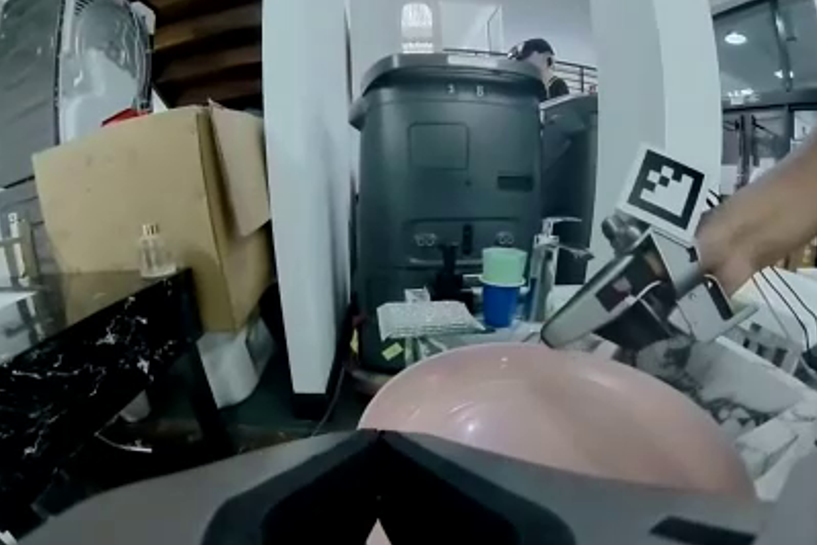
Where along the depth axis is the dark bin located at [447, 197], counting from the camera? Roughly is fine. 32 inches
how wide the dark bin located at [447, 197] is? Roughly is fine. 20 inches
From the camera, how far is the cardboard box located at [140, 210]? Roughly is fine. 21 inches
